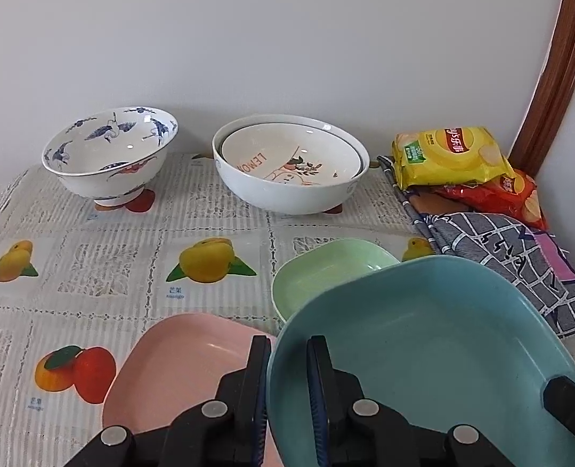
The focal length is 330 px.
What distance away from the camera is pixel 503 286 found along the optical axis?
0.463ft

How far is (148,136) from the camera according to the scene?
0.42 m

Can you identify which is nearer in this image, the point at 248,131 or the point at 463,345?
the point at 463,345

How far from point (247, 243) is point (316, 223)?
94 millimetres

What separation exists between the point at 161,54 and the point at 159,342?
38.7 cm

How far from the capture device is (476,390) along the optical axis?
12.5 centimetres

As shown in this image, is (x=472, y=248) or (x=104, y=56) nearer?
(x=472, y=248)

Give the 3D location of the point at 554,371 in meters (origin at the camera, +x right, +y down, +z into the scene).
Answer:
(0.133, 0.064, 0.111)

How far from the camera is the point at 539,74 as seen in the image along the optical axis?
1.526 feet

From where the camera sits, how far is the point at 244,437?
6.8 cm

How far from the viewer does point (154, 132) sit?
419mm

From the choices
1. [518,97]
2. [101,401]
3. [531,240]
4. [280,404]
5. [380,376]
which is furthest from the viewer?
[518,97]

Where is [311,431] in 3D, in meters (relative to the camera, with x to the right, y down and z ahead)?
(0.009, 0.074, 0.106)

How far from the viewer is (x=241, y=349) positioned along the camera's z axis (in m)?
0.25

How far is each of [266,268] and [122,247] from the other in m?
0.16

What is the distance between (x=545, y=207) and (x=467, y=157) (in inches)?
12.71

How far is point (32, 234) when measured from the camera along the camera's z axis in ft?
1.06

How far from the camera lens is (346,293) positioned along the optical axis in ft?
0.43

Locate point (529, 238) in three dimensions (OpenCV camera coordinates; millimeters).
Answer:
(337, -2, 366)

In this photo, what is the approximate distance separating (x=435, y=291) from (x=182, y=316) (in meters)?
0.19

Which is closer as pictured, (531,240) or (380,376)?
(380,376)

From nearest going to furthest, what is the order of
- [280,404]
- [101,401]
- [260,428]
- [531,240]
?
[260,428] → [280,404] → [101,401] → [531,240]

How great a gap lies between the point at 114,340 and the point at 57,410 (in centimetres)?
8.5
